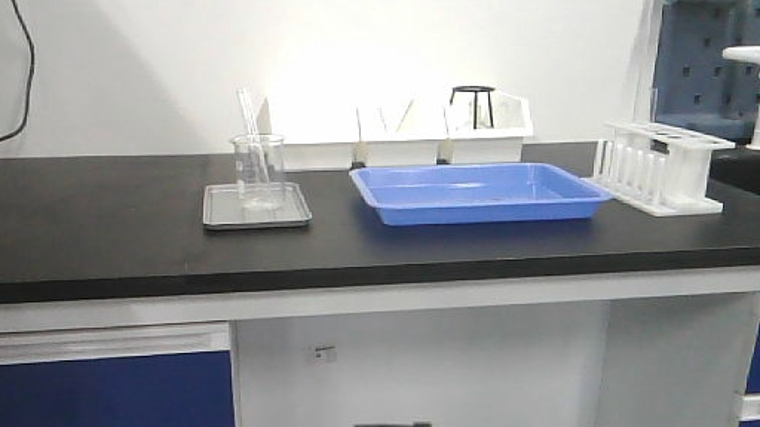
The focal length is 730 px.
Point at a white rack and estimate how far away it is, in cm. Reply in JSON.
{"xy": [653, 163], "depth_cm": 102.4}
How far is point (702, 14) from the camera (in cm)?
146.9
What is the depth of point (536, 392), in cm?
134.5
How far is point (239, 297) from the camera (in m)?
0.81
